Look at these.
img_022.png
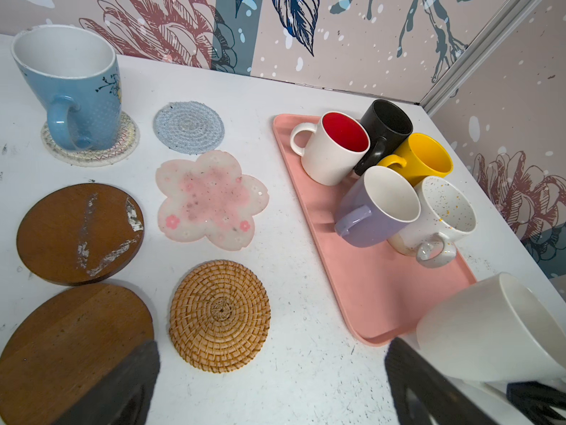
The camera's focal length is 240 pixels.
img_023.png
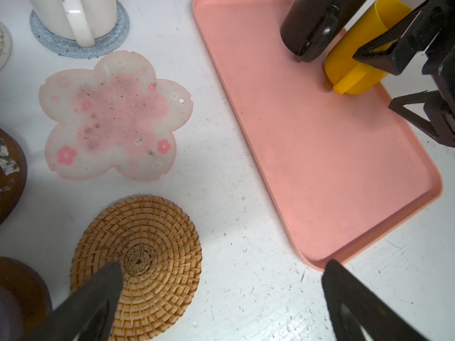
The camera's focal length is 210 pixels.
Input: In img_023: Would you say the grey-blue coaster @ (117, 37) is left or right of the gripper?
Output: left
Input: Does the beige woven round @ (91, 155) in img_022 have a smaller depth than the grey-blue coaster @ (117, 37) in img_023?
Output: no
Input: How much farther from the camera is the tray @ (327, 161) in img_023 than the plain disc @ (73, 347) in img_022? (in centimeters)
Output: 7.2 cm
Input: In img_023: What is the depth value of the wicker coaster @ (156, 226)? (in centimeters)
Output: about 19.7 cm
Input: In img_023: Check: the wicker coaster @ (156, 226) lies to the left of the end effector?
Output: yes
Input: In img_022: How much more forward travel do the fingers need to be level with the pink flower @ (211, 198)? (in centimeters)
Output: about 24.1 cm
